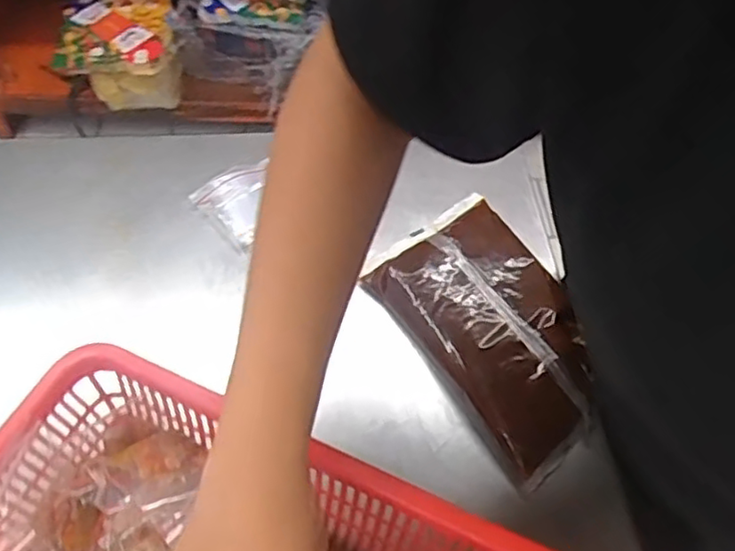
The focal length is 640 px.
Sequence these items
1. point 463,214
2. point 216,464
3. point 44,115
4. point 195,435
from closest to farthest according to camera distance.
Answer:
1. point 216,464
2. point 195,435
3. point 463,214
4. point 44,115

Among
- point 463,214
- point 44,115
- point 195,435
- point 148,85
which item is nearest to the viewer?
point 195,435

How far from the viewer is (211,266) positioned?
0.65 m

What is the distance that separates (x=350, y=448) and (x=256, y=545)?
19.2cm

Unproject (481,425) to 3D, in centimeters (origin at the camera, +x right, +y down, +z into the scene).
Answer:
(9.1, 12.0, 51.1)

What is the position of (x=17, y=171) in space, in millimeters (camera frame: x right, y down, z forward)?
(-346, -102, 639)

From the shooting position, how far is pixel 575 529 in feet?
1.55

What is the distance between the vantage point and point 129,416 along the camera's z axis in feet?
1.50

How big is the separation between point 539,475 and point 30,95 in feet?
5.67

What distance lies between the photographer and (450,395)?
20.63 inches

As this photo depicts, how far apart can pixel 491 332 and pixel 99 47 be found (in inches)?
53.79

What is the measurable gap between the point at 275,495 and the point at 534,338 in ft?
0.87

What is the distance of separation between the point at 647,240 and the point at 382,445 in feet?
0.81

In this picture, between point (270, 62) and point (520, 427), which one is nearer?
point (520, 427)

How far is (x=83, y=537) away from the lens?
1.354 ft

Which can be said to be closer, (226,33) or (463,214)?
(463,214)

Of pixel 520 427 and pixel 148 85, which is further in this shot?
pixel 148 85

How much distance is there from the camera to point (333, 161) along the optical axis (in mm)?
331

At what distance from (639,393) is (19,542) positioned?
0.40 metres

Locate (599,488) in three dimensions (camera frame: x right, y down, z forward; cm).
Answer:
(17.6, 16.1, 48.2)

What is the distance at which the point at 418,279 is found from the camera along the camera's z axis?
54.4cm

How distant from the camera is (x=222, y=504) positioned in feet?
1.04

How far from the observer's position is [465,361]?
509 mm
